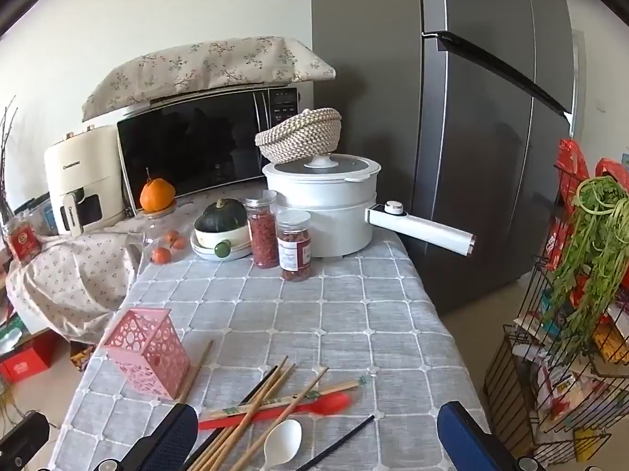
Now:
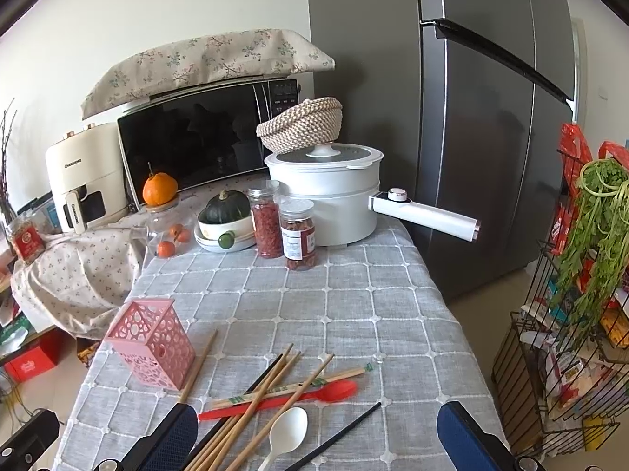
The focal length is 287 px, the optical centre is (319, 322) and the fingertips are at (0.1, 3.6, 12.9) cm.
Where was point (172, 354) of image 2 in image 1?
[168, 363]
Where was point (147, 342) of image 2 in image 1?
[143, 351]
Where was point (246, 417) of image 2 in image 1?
[241, 428]
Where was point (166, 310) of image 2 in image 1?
[162, 319]
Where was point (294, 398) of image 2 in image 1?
[288, 410]
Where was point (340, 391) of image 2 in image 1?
[333, 404]
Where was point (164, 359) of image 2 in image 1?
[160, 368]
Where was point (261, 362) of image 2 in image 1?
[256, 373]
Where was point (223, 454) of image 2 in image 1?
[218, 464]
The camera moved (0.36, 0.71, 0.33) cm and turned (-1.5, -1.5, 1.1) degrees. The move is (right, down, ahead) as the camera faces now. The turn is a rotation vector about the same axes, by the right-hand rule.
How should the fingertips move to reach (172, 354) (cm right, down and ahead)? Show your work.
In image 1: (168, 363)
Lens distortion: too large to triangulate
Estimated depth ~ 32.4 cm
Right of the camera ~ -18.4 cm
Down from the camera ~ 3.9 cm
From the fingertips = (right, down, depth) - fingertips = (-18.4, 3.9, 32.4) - (0.1, 3.6, 12.9) = (-18.5, 0.3, 19.5) cm
Would the fingertips close on that exact spot? no
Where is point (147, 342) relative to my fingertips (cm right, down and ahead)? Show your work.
In image 1: (143, 351)
Lens distortion: too large to triangulate
Estimated depth ~ 26.9 cm
Right of the camera ~ -18.5 cm
Down from the camera ~ 2.1 cm
From the fingertips = (right, down, depth) - fingertips = (-18.5, 2.1, 26.9) - (0.1, 3.6, 12.9) = (-18.6, -1.5, 14.0) cm
Would the fingertips close on that exact spot? no
